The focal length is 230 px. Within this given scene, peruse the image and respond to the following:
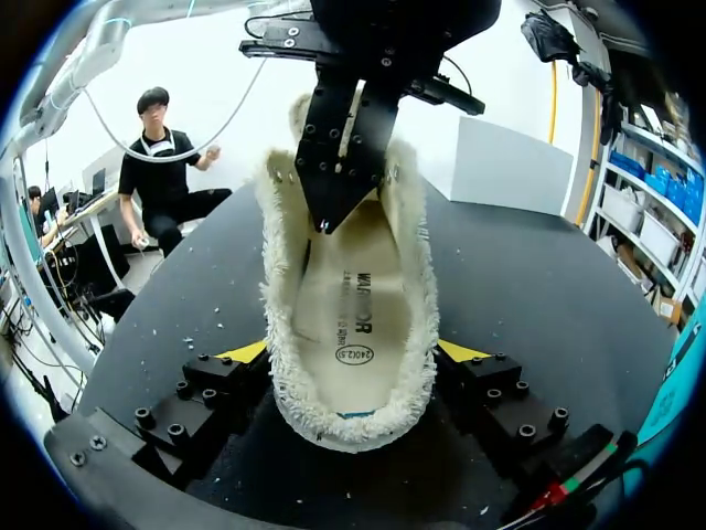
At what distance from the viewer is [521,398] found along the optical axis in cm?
5.4

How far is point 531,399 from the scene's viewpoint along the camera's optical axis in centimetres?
5.1

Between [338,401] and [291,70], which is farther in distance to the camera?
[291,70]

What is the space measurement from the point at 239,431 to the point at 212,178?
174.7 cm

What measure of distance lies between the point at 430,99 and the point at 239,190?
0.405 metres

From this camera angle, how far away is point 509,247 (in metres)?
0.227

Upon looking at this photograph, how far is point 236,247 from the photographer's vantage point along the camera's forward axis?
0.723 feet

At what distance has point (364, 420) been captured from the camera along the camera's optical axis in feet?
0.225

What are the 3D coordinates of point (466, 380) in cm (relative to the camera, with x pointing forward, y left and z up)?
(6.8, -4.0, -4.2)

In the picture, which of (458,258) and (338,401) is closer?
(338,401)

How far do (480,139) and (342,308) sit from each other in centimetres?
33.7

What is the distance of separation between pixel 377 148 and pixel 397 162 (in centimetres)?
1.5

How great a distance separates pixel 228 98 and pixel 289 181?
62.90 inches

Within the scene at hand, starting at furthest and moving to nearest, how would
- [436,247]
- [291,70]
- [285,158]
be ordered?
[291,70] > [436,247] > [285,158]

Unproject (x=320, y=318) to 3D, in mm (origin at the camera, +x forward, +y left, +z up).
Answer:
(119, 18, -29)

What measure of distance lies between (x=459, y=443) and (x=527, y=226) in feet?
1.082

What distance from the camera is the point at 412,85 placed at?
0.303 ft

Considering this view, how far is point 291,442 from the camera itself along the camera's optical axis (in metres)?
0.082

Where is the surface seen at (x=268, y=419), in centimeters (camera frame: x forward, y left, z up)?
(9.1, 4.3, -7.7)

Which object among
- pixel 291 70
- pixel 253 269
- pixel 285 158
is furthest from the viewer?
pixel 291 70

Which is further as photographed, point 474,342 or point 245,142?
point 245,142

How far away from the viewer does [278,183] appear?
0.109 metres

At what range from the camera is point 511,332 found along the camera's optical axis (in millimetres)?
131
